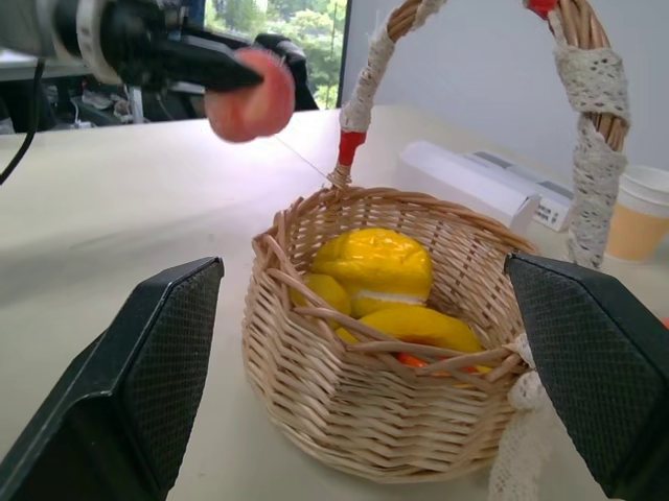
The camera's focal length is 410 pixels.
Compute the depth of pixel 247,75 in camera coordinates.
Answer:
About 28.3 cm
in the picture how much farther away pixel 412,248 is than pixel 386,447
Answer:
About 11.0 cm
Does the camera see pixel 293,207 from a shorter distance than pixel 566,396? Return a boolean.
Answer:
False
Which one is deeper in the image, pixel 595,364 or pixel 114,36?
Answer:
Pixel 114,36
